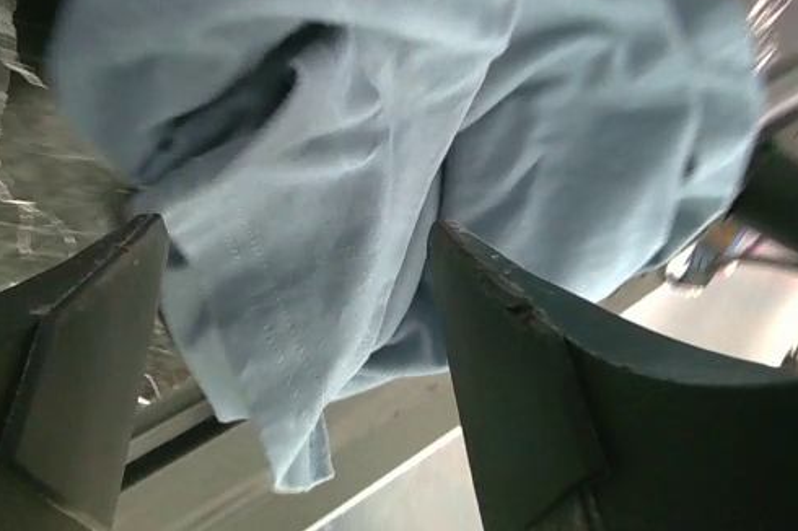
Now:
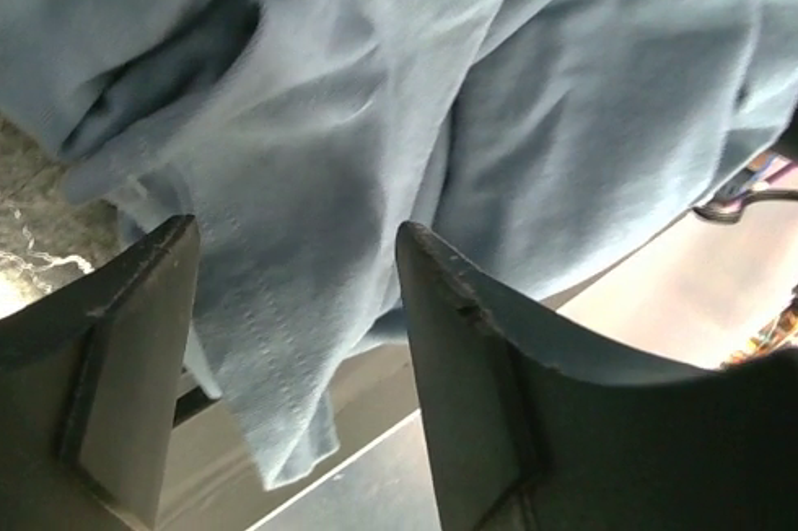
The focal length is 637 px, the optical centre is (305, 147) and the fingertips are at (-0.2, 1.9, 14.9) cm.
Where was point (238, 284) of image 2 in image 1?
[259, 302]
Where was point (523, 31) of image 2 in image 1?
[502, 105]
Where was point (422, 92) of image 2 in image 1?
[417, 151]
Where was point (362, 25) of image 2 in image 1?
[369, 92]
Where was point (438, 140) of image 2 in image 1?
[430, 195]
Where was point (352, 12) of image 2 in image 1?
[362, 81]
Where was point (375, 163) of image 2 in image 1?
[377, 206]
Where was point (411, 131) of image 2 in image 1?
[406, 184]
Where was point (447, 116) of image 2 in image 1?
[437, 174]
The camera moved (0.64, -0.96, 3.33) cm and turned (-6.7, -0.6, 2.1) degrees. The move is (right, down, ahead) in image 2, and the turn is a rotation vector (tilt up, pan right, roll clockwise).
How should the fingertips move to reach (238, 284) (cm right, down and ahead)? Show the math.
In image 1: (259, 302)
Lens distortion: small
Corrected for the turn = (259, 302) rotated by (6.7, 0.6, -2.1) degrees = (271, 226)
Parallax in y = 226 - 284 = -58 px
Pixels from centre = 226 - 147 = 79 px
Depth = (focal length × move down - pixels from centre × move ahead) / parallax = (637 × (-0.96) - 79 × 3.33) / (-58) = (-611.52 - 263.07) / (-58) = -874.59 / (-58) = 15.1 cm
Right of the camera = (x - centre x) × depth / focal length = (238 - 305) × 15.1 / 637 = -1.6 cm
Down from the camera = (y - centre y) × depth / focal length = (284 - 147) × 15.1 / 637 = 3.2 cm
Offset = (right, down, depth) - fingertips = (-1.6, 3.2, 15.1) - (-0.2, 1.9, 14.9) = (-1.4, 1.3, 0.2) cm
Is that point where the fingertips would close? maybe
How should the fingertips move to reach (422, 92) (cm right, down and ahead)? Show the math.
In image 1: (417, 151)
Lens distortion: small
Corrected for the turn = (417, 151) rotated by (6.7, 0.6, -2.1) degrees = (423, 72)
Parallax in y = 72 - 92 = -20 px
Pixels from centre = 72 - 147 = -75 px
Depth = (focal length × move down - pixels from centre × move ahead) / parallax = (637 × (-0.96) - (-75) × 3.33) / (-20) = (-611.52 - (-249.75)) / (-20) = -361.77 / (-20) = 18.1 cm
Right of the camera = (x - centre x) × depth / focal length = (422 - 305) × 18.1 / 637 = 3.3 cm
Down from the camera = (y - centre y) × depth / focal length = (92 - 147) × 18.1 / 637 = -1.6 cm
Offset = (right, down, depth) - fingertips = (3.3, -1.6, 18.1) - (-0.2, 1.9, 14.9) = (3.5, -3.5, 3.2) cm
Is that point where the fingertips would close? no
